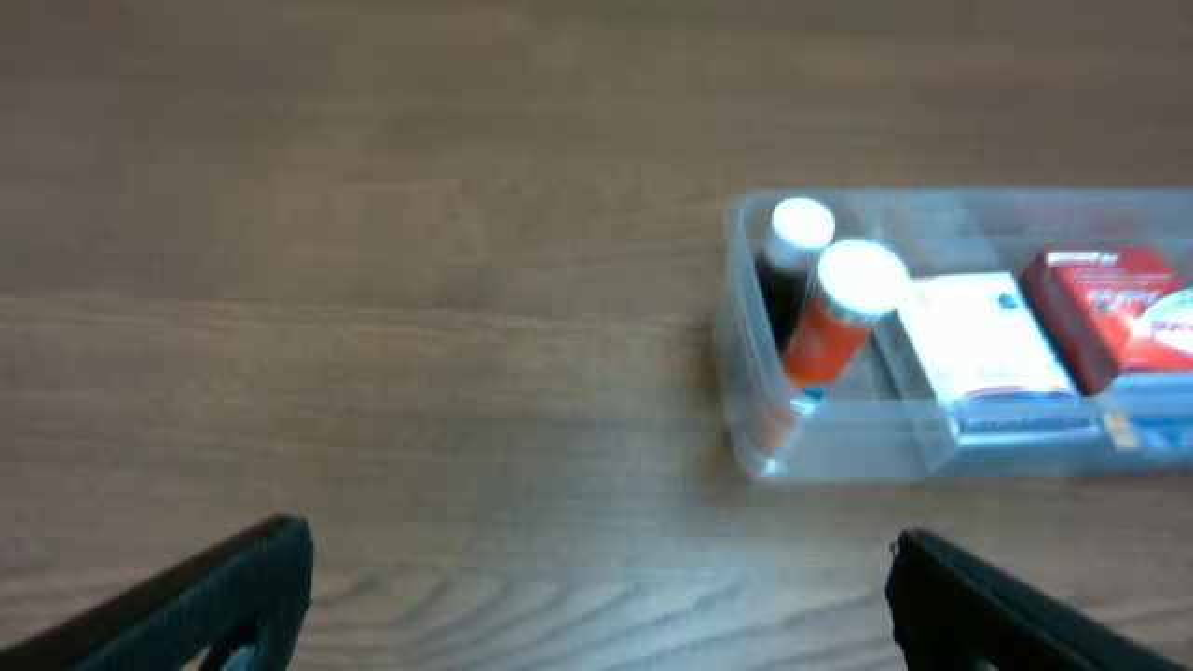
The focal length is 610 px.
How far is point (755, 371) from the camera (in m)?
0.276
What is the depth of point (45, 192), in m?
0.421
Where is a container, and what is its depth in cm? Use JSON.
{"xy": [975, 230], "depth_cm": 33.7}
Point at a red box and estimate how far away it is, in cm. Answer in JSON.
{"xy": [1108, 295], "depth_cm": 32.8}
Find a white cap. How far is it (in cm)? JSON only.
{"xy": [802, 220], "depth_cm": 27.9}
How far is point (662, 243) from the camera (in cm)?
42.3
